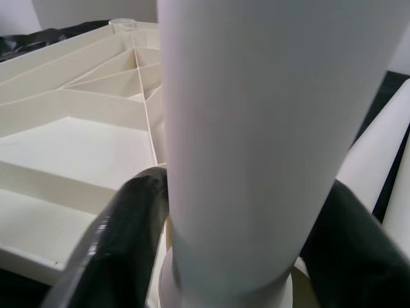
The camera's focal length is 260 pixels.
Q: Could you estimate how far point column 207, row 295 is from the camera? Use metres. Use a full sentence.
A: The distance between the lens and point column 207, row 295 is 0.07 metres.
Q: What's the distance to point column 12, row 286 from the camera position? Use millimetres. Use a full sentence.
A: The distance from the camera to point column 12, row 286 is 124 millimetres.
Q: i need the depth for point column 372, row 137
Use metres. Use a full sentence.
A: From the lens, point column 372, row 137 is about 0.22 metres away.
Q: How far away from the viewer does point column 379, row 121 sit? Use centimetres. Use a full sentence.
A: The range from the camera to point column 379, row 121 is 25 centimetres.
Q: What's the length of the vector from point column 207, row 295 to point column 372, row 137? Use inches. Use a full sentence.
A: In the real scene, point column 207, row 295 and point column 372, row 137 are separated by 8 inches, point to point.
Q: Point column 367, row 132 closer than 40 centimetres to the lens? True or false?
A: true
